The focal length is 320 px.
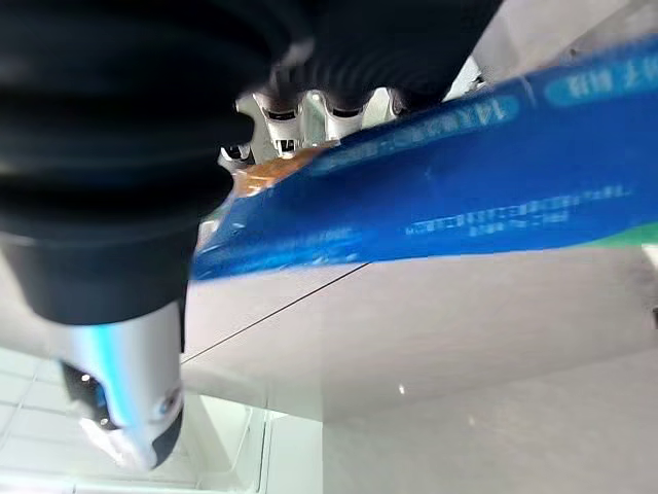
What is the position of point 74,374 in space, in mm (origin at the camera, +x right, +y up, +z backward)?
(-62, -29, -84)

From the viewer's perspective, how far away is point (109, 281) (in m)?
0.07

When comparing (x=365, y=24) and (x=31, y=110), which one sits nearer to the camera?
(x=31, y=110)

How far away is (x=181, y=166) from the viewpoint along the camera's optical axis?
0.215ft

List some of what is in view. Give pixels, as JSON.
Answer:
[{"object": "blue tube", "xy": [442, 196]}]

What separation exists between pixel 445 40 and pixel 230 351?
1041mm

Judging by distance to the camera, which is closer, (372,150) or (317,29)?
(317,29)

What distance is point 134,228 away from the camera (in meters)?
0.06

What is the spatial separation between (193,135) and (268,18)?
27mm

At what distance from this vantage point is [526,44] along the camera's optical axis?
408mm

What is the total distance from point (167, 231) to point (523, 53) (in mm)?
532

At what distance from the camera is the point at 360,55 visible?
8.3 cm

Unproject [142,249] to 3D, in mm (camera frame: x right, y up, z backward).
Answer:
(-34, 3, -66)

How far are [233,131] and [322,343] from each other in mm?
972

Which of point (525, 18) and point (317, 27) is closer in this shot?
point (317, 27)

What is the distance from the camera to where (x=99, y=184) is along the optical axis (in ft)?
0.20

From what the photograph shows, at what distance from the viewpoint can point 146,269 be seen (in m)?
0.07

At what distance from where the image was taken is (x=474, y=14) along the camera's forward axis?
8.0 centimetres
